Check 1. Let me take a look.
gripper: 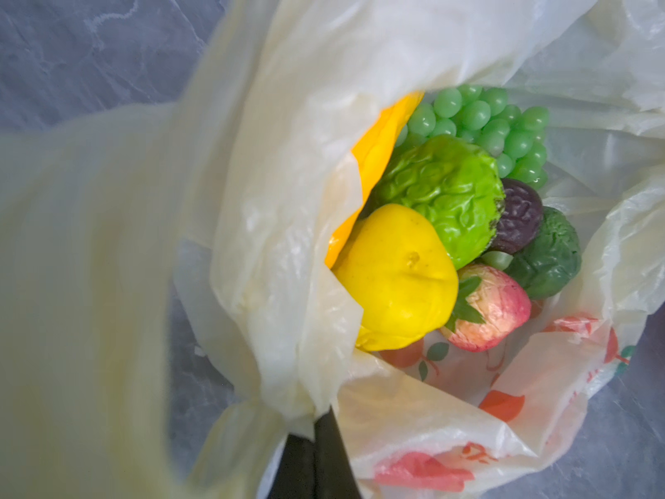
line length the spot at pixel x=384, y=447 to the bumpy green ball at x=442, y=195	108 mm
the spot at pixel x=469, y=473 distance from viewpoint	121 mm
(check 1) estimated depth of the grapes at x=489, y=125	203 mm
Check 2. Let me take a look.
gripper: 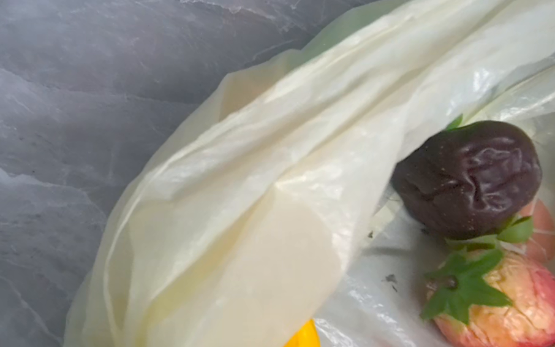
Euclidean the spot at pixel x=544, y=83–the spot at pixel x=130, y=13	252 mm
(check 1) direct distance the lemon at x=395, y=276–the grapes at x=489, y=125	154 mm
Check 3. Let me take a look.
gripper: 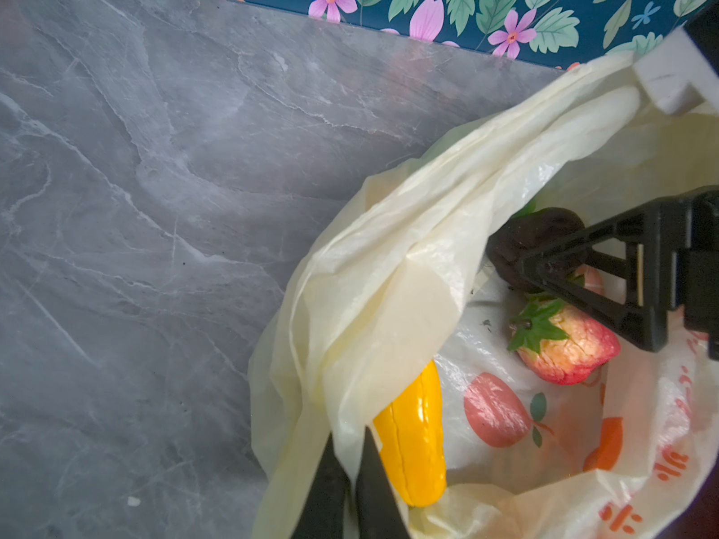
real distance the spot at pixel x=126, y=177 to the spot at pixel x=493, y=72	406 mm
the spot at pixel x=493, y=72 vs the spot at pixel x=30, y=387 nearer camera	the spot at pixel x=30, y=387
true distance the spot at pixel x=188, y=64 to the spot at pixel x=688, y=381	410 mm
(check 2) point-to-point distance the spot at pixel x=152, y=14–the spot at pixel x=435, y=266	214 mm
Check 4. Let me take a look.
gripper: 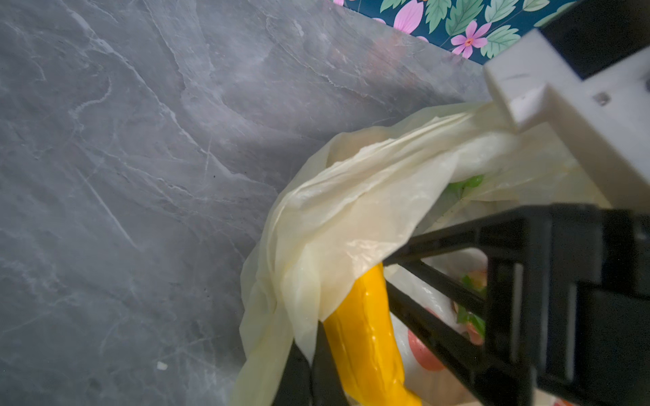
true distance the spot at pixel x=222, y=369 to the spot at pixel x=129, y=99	197 mm
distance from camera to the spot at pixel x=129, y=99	179 mm
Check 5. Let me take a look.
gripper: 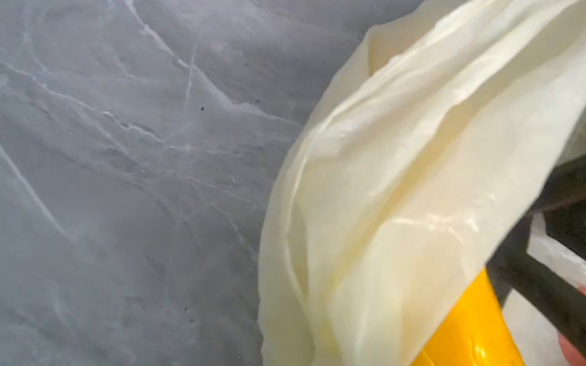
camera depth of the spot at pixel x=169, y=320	175 mm
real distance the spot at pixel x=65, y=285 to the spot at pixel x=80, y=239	15 mm
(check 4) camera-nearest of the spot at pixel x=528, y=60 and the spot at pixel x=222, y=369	the spot at pixel x=528, y=60
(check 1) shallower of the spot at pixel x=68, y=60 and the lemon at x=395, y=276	the lemon at x=395, y=276
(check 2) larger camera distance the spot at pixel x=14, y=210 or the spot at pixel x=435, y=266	the spot at pixel x=435, y=266
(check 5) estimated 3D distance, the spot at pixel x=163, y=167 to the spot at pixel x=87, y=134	31 mm
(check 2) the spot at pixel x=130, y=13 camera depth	245 mm
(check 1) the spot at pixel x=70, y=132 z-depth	126 mm
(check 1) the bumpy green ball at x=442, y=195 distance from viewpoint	143 mm
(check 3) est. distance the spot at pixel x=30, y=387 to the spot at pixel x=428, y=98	371 mm
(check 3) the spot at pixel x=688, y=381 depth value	173 mm
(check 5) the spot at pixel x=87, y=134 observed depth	193 mm
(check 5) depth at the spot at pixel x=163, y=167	192 mm
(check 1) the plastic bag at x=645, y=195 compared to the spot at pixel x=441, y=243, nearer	the spot at pixel x=441, y=243
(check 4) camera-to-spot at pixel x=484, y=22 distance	366 mm
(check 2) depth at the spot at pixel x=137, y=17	246 mm
